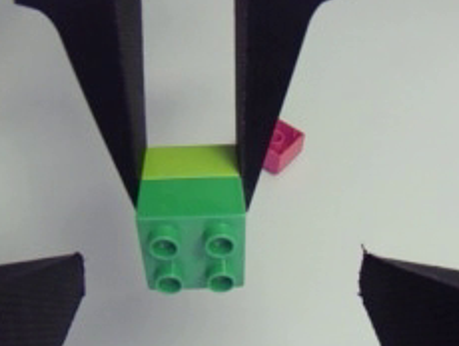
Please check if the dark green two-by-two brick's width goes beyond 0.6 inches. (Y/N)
Y
